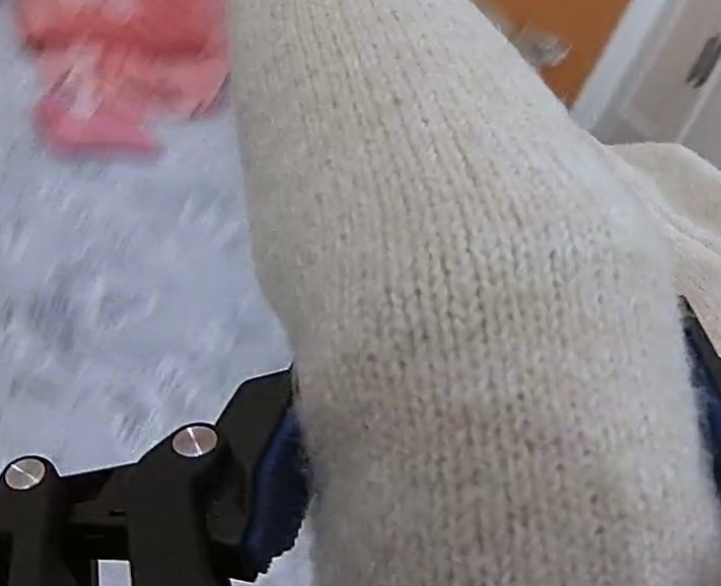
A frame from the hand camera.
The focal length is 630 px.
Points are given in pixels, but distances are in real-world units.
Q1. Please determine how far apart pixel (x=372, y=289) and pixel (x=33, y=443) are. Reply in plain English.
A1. The distance from pixel (x=372, y=289) to pixel (x=33, y=443) is 61 centimeters.

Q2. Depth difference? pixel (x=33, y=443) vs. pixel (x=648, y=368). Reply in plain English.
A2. Subtracting the depth of pixel (x=648, y=368) from that of pixel (x=33, y=443) gives 48 centimeters.

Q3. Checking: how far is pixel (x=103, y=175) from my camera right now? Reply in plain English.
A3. The camera sees pixel (x=103, y=175) at a depth of 102 centimeters.

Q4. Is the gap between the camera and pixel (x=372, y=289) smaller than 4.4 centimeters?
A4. nope

